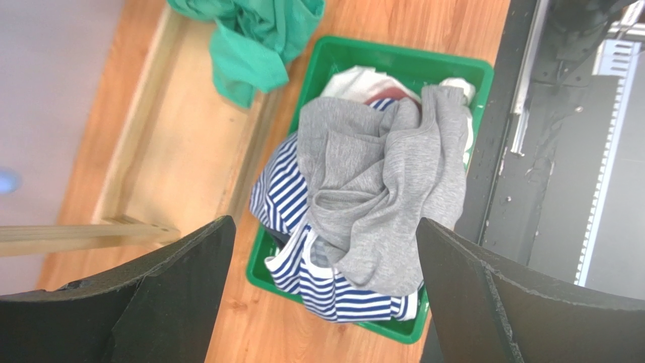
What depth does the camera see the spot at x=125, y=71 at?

I'd estimate 24.9 inches.

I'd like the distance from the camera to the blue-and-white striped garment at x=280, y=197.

It's roughly 14.7 inches from the lens.

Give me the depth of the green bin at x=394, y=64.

I'd estimate 18.7 inches.

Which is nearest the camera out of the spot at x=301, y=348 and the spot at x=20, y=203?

The spot at x=301, y=348, it seems.

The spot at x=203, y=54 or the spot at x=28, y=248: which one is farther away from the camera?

I'd go with the spot at x=203, y=54.

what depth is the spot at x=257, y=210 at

About 17.2 inches from the camera.

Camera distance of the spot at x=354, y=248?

It's roughly 11.6 inches from the lens.

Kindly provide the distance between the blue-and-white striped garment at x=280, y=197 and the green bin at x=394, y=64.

Best guess: 10.3 inches.

